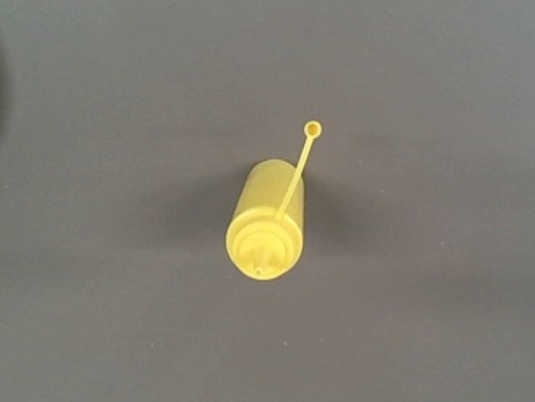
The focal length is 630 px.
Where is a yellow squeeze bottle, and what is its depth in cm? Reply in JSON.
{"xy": [265, 235], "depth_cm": 36.5}
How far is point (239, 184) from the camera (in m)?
0.523
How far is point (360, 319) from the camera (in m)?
0.561
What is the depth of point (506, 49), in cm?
48.2
